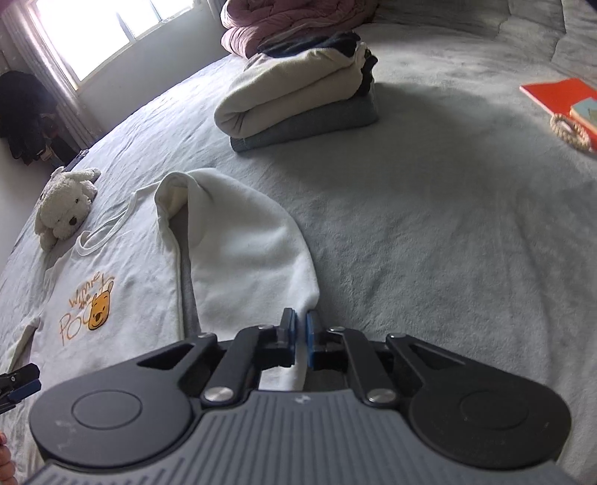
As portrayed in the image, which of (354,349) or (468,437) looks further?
(354,349)

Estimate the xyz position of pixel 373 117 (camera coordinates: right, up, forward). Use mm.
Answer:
(84, 151, 289)

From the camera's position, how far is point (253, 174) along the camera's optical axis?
31.0cm

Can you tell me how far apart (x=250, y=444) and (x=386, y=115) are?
0.34 m

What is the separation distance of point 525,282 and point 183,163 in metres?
0.46

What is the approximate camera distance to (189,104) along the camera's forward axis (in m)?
0.71

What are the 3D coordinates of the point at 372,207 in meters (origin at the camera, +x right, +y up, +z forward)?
(0.058, 0.032, 0.217)

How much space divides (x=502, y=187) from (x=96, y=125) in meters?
2.90

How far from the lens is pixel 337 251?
7.97 inches

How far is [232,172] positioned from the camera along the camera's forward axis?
13.24 inches

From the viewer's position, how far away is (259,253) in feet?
0.72

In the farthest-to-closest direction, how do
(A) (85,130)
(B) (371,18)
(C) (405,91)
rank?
(A) (85,130)
(B) (371,18)
(C) (405,91)

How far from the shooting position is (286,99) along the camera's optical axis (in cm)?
28.2

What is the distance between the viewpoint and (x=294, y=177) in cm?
27.6

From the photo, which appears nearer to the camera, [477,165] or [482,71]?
[477,165]

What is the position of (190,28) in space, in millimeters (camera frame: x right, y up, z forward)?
(-937, 1865, 1675)

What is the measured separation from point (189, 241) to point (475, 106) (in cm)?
35.8

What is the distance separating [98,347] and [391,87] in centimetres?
49.6

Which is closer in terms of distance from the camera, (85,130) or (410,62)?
(410,62)

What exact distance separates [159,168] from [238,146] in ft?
0.64

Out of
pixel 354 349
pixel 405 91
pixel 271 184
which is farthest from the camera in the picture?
pixel 405 91

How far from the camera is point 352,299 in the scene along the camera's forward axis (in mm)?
175

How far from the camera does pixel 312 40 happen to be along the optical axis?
0.32m
